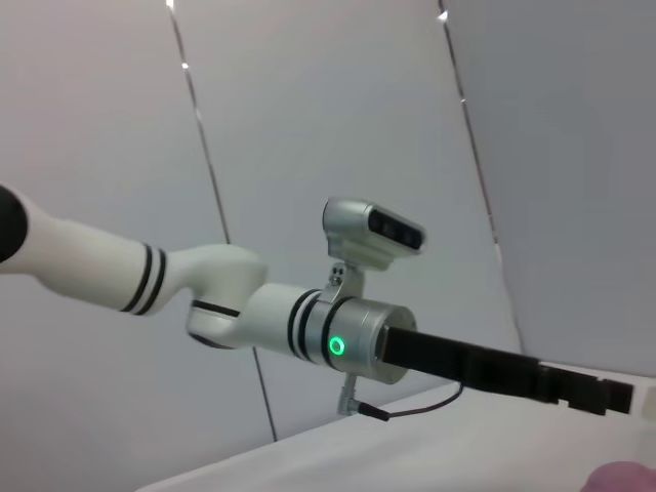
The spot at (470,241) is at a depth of 37.8 inches.
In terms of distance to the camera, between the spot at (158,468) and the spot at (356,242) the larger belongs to the spot at (158,468).
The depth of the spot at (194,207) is 33.4 inches.
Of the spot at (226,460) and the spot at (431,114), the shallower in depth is the spot at (226,460).
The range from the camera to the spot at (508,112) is 34.3 inches.
